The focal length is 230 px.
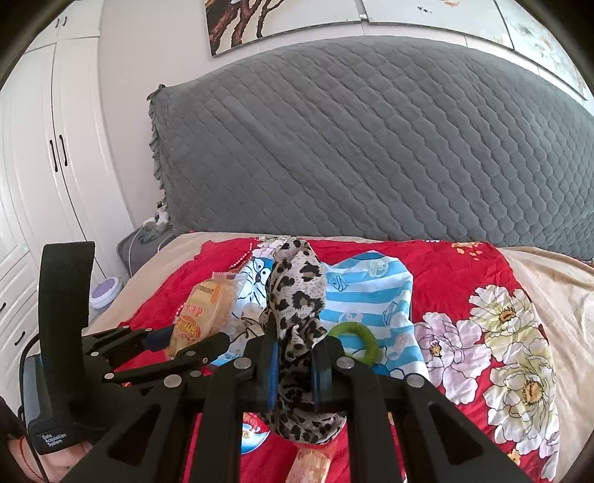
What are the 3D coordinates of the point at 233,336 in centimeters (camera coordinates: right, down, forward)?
(-9.1, 11.4, 31.7)

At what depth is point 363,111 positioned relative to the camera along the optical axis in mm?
458

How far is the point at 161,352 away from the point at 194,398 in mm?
364

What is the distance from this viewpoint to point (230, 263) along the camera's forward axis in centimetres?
52.9

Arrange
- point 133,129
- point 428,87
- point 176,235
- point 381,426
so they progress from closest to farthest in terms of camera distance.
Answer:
1. point 381,426
2. point 428,87
3. point 176,235
4. point 133,129

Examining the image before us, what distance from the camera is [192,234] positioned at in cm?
75.1

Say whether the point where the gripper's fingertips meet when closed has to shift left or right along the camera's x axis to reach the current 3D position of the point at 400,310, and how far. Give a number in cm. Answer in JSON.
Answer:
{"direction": "right", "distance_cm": 14.3}

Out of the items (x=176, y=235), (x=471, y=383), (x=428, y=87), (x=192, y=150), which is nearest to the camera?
(x=471, y=383)

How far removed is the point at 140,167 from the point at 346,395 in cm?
152.8

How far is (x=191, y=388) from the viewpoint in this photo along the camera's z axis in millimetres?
64

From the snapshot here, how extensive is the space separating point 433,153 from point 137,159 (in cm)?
148.3

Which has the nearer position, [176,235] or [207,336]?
[207,336]

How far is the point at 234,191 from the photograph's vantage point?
2.179 feet

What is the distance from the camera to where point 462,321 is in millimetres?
277

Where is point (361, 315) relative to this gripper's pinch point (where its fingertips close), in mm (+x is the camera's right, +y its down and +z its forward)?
(105, 53, 216)

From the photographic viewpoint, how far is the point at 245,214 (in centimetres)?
68.9

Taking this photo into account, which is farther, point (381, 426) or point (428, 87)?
point (428, 87)

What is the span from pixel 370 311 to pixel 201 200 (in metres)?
0.64

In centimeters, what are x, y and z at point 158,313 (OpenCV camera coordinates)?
(-28.1, 11.0, 39.9)

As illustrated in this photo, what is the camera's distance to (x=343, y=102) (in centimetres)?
46.3

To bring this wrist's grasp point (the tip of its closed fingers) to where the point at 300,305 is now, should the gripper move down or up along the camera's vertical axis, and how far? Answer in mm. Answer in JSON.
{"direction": "up", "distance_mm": 18}

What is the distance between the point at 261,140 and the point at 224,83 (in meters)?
0.26

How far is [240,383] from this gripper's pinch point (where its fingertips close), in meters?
0.07

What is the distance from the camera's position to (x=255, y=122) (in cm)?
55.1

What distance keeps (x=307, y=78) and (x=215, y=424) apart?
2.175 feet

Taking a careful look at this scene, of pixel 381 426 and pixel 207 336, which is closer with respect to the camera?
pixel 381 426

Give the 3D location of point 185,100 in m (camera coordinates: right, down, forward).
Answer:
(-0.380, -0.551, 0.579)
